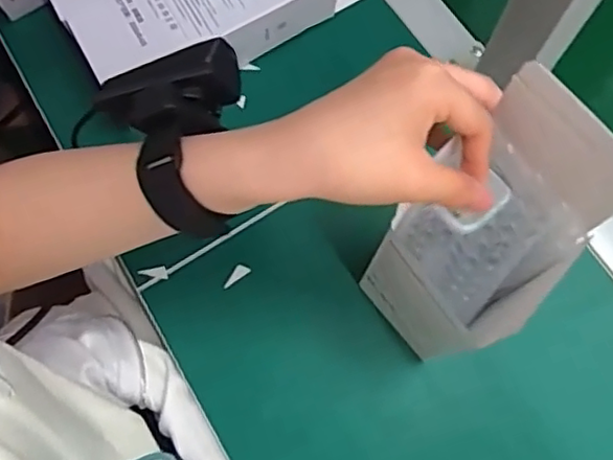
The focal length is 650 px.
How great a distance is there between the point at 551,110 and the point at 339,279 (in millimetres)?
244

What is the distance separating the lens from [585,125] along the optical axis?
25.6cm

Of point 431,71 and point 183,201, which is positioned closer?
point 431,71

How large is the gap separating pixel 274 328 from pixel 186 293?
70 millimetres

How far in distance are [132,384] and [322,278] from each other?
15.1cm

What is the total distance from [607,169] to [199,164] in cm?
17.7

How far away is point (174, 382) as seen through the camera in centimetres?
48.2

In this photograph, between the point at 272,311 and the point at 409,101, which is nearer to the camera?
the point at 409,101

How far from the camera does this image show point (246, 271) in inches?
19.09

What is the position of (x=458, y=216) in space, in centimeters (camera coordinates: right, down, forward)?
(7.7, -0.8, 32.7)

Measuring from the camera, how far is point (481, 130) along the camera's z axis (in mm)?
286

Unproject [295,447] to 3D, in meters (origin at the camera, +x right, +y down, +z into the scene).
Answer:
(-0.007, 0.149, 0.470)

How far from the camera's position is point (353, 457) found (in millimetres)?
464

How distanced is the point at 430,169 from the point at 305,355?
0.242 m

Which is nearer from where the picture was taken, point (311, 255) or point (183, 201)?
point (183, 201)

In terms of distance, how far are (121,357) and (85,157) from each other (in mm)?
174

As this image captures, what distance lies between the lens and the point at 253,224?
0.488 metres

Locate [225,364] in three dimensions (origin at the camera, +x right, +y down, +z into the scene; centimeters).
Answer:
(-5.9, 9.5, 48.6)

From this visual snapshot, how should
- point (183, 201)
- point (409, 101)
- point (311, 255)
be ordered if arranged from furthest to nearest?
point (311, 255) → point (183, 201) → point (409, 101)

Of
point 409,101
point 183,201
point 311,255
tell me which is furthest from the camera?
point 311,255

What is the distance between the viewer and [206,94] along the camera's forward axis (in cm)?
31.5

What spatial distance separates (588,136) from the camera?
258 millimetres

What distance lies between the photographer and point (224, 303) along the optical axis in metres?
0.487
